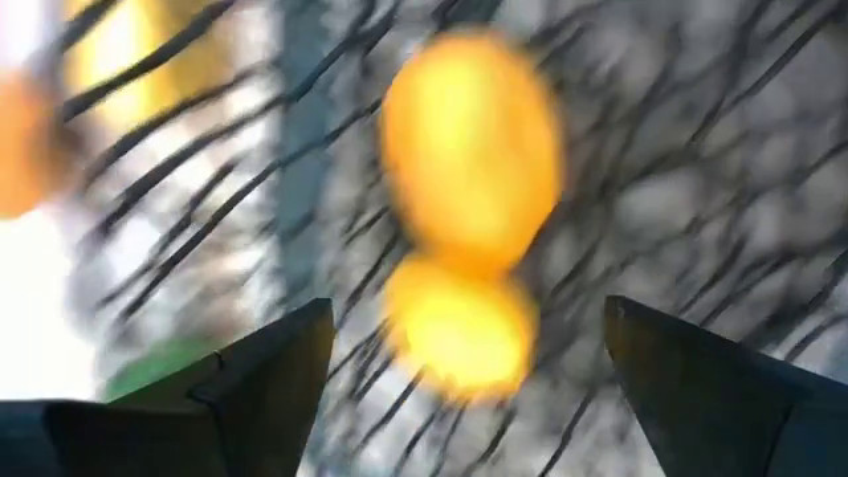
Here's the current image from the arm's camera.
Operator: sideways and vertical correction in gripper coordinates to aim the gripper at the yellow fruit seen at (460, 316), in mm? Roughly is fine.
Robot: right by 2 millimeters / down by 27 millimeters
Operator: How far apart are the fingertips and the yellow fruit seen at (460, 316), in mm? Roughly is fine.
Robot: approx. 55 millimeters
